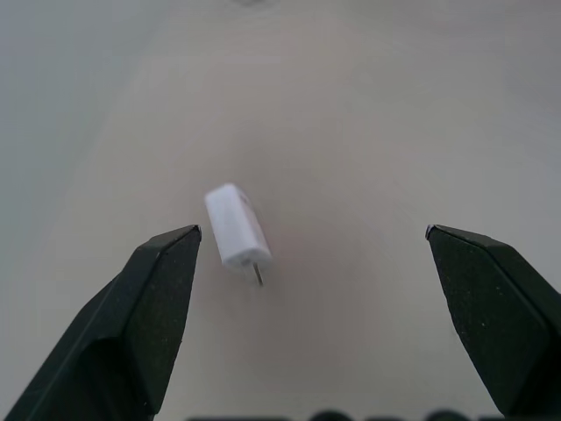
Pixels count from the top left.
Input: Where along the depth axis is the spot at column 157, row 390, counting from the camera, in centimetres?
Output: 6.8 cm
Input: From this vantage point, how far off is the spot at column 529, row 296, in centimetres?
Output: 6.3 cm
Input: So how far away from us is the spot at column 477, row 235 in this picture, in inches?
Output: 3.3 in
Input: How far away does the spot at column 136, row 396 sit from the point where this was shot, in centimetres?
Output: 6.4 cm
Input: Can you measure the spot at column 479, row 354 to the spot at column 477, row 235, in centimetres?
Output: 2.8 cm
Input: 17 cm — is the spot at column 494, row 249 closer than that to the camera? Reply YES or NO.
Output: YES
